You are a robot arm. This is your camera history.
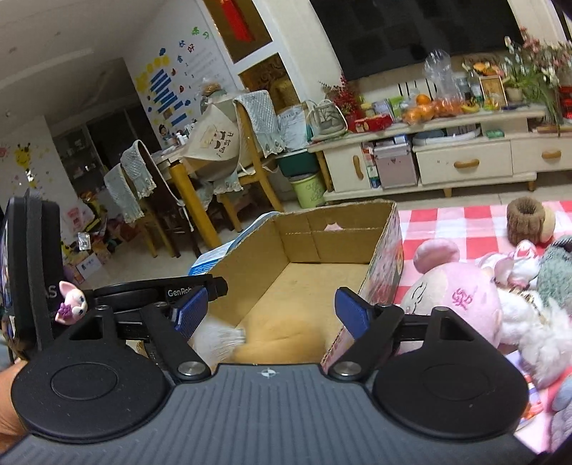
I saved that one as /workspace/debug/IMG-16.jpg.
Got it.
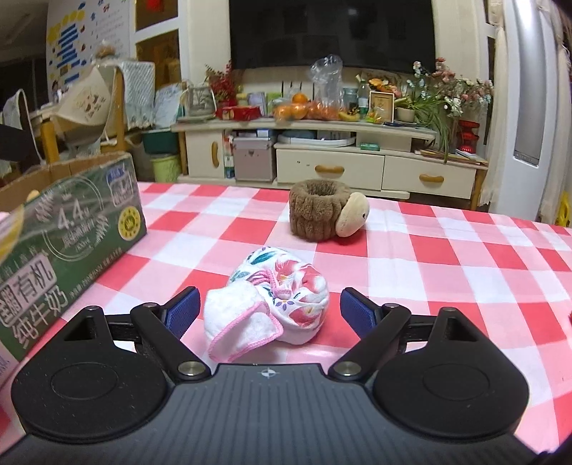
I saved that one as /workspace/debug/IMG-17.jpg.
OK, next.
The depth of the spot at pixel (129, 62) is 106 centimetres.
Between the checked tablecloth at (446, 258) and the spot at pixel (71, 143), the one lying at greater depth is the spot at pixel (71, 143).
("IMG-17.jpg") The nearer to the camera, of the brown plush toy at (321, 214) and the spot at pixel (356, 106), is the brown plush toy at (321, 214).
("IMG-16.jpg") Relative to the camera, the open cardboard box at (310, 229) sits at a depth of 37 centimetres.
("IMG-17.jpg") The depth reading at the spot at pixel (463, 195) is 106 centimetres.
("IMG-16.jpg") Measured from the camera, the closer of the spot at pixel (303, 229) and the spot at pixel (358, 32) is the spot at pixel (303, 229).
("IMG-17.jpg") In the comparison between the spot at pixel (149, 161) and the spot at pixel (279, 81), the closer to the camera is the spot at pixel (279, 81).
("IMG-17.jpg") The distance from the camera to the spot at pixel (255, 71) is 129 centimetres.
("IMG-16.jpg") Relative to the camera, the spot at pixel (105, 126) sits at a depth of 321 centimetres.
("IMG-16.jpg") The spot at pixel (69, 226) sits 246 centimetres from the camera.
